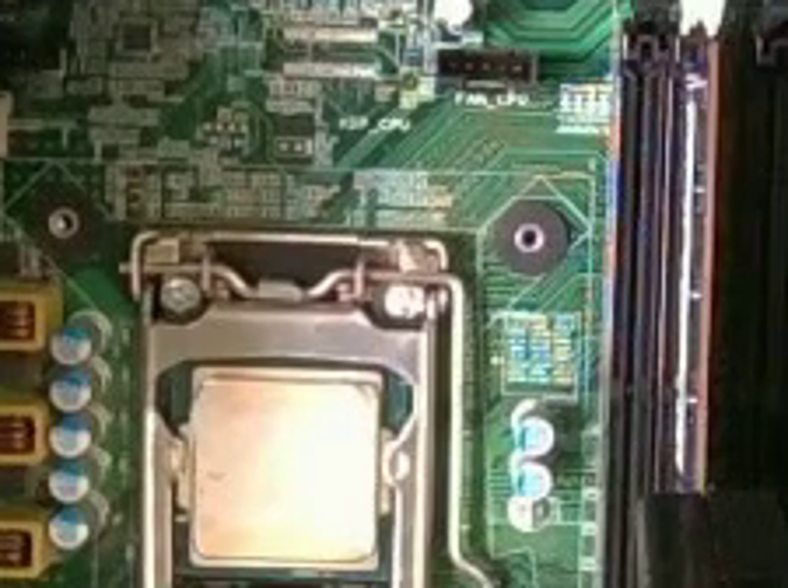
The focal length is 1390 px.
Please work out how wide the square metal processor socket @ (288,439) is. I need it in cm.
I'd estimate 3.0 cm.

